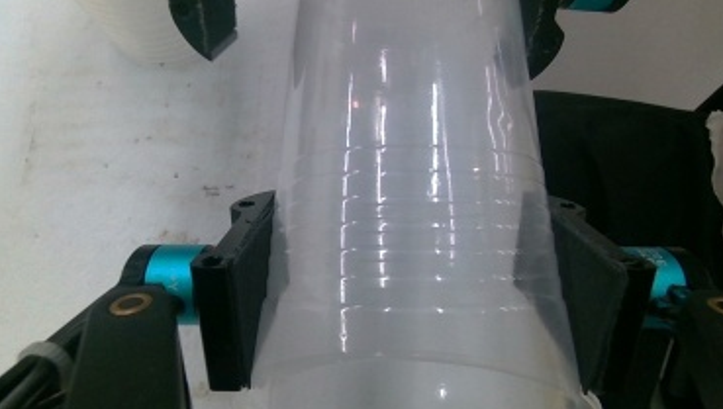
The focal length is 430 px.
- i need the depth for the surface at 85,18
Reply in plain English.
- Somewhere near 251 mm.
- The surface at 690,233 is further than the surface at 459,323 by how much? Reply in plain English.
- 259 mm.
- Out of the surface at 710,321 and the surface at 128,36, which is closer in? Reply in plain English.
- The surface at 710,321 is the nearer one.
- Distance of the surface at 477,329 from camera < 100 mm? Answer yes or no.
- Yes
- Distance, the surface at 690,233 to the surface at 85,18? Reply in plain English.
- 448 mm
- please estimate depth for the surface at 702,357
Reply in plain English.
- It's 59 mm away.
